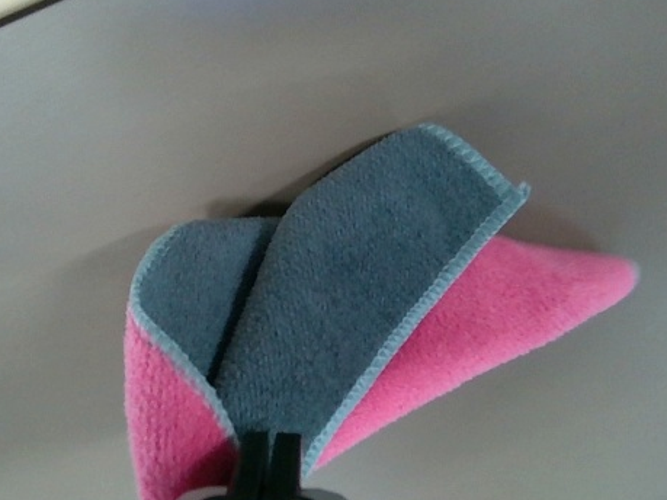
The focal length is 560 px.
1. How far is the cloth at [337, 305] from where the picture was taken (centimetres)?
19.1 cm.
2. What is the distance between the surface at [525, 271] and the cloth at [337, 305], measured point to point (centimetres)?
Best guess: 8.7 cm.
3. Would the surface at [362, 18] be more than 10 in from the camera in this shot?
No.
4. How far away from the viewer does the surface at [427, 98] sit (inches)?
I'd estimate 8.8 in.
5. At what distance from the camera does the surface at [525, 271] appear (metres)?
Close to 0.231 m.
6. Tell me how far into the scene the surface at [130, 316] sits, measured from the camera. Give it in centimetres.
Depth: 16.9 cm.
